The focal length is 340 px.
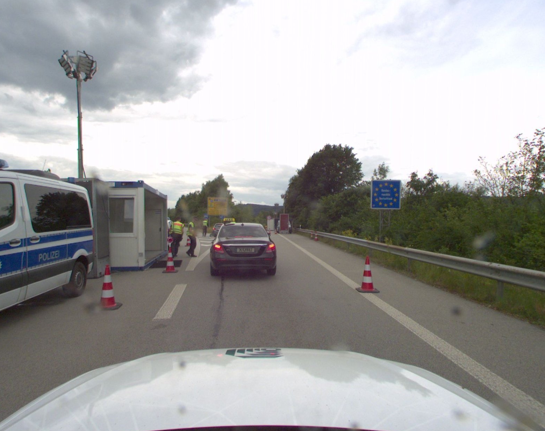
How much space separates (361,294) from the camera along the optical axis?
23.8 ft

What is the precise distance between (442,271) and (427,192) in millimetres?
10966

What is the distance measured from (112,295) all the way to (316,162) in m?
42.0

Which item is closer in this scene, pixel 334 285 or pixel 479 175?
pixel 334 285

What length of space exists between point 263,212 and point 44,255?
135 feet

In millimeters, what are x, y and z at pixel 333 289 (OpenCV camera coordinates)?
(1341, 1633, 7704)

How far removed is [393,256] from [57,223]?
11318 millimetres

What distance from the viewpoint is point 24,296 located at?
4883 millimetres

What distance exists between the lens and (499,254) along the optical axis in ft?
31.1

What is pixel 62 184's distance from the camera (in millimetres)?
6297

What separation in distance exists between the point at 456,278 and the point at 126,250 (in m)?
9.11

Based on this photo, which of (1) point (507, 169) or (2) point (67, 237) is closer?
(2) point (67, 237)

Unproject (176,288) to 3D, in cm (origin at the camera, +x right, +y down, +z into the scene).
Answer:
(-220, 163, 750)

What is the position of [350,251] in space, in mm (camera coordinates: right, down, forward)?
(3826, 1764, 17218)

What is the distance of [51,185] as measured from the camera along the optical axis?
5.93m

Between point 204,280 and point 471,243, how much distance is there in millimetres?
8727

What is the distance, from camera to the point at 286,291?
7.37m

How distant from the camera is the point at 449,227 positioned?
13114 mm

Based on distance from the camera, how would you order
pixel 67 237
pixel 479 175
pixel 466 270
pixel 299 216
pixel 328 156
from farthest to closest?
pixel 299 216
pixel 328 156
pixel 479 175
pixel 466 270
pixel 67 237

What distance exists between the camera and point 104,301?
19.1 feet

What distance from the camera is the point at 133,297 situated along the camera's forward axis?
6.48 meters

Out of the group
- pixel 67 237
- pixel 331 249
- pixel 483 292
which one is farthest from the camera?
pixel 331 249

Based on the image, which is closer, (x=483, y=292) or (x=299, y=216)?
(x=483, y=292)
